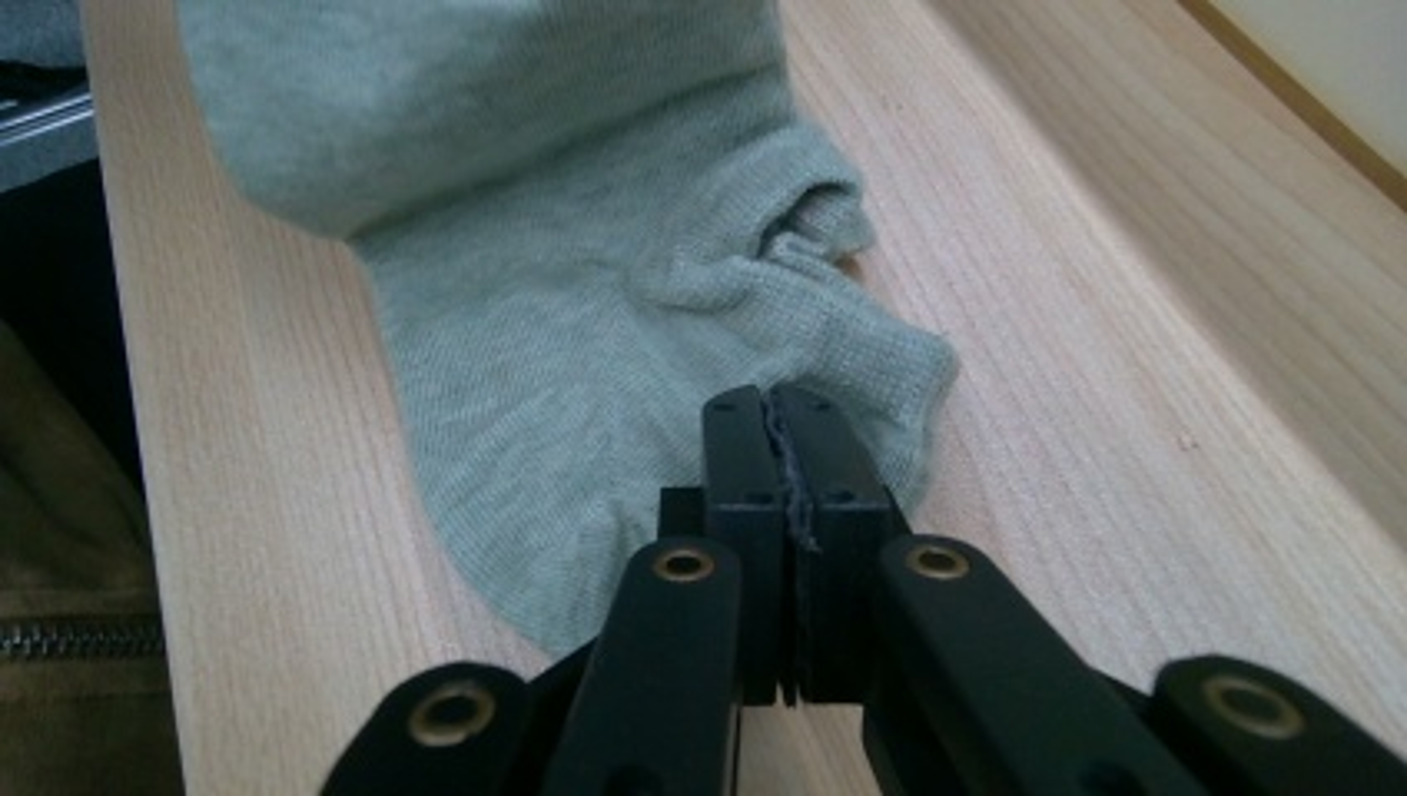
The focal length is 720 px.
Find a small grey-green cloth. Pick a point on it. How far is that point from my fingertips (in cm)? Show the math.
Where the fingertips would meet: at (759, 439), depth ≈ 11.2 cm
Small grey-green cloth: at (569, 174), depth ≈ 11.5 cm
Forward = object depth - fingertip depth = 11.5 - 11.2 = 0.3 cm
Right of the fingertips ≈ -3.0 cm
Down from the fingertips ≈ -4.2 cm
Total distance = √(forward² + right² + down²) = √(0.3² + (-3.0)² + (-4.2)²) = 5.2 cm
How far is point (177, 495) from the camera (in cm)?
12.2
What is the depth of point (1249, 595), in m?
0.104
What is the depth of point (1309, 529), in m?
0.107
